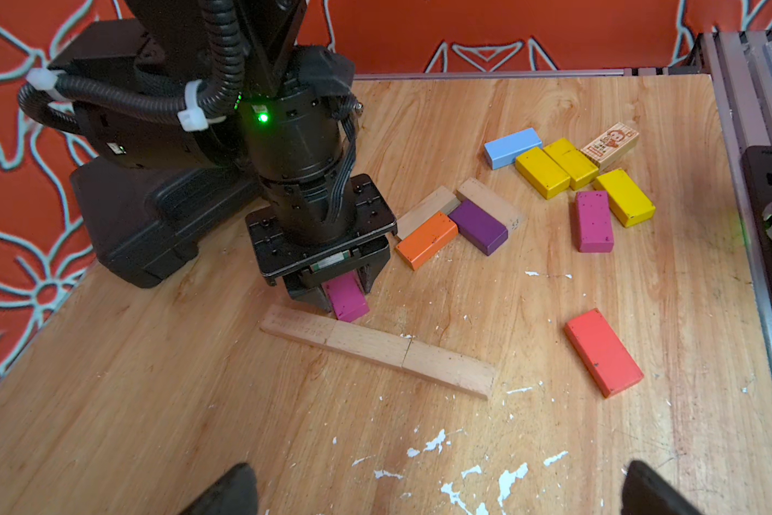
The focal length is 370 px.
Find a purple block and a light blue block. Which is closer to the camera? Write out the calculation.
Purple block: at (484, 232), depth ≈ 36.7 cm
Light blue block: at (514, 145), depth ≈ 42.2 cm
Comparison: 36.7 < 42.2
Closer: purple block
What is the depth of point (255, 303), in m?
0.387
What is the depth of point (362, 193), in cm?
28.9
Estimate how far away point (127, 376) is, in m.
0.366
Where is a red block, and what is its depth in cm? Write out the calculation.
Pixel: (616, 373)
Edge pixels: (584, 363), (620, 341)
Span in the image = sqrt((620 - 584)^2 + (363 - 341)^2) = 42 px
True span ≈ 3.4 cm
Distance = focal length * true span / span in the image = 370 * 3.4 / 42 = 30.0 cm
